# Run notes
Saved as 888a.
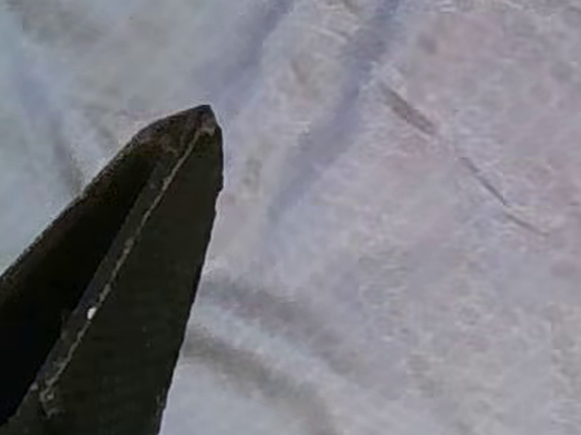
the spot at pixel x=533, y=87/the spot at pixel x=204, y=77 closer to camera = spot at pixel x=533, y=87
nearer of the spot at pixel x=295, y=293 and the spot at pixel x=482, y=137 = spot at pixel x=482, y=137
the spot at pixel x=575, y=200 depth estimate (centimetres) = 25.7
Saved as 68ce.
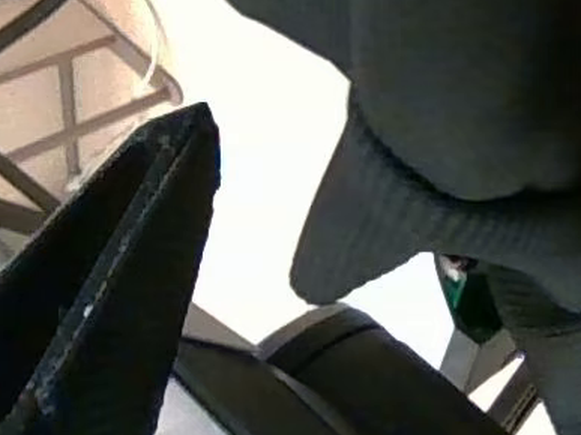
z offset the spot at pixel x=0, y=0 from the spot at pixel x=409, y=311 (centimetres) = 94.3
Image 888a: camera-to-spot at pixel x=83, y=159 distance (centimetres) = 32.2
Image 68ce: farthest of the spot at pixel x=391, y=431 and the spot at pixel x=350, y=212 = spot at pixel x=391, y=431
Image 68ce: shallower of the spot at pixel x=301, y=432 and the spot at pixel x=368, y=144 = spot at pixel x=368, y=144
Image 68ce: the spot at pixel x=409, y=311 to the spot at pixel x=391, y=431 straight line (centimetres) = 39.6
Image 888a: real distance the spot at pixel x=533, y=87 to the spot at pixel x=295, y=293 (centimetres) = 10.3
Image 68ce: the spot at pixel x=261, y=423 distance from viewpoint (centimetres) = 38.6
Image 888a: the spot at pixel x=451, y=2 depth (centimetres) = 25.1
